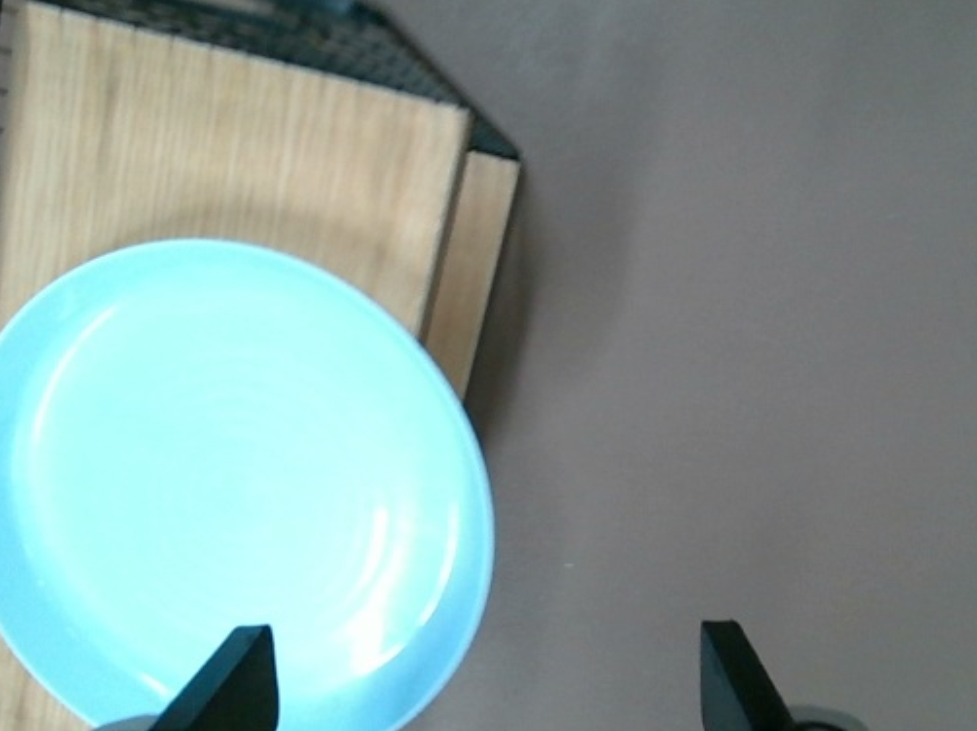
On the wrist cam picture, the plate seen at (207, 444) is away from where the fingers aim, vertically, by 22mm up.
To be level with the plate, the gripper must still advance 94mm.
The lateral correction needed for the plate is to the left.
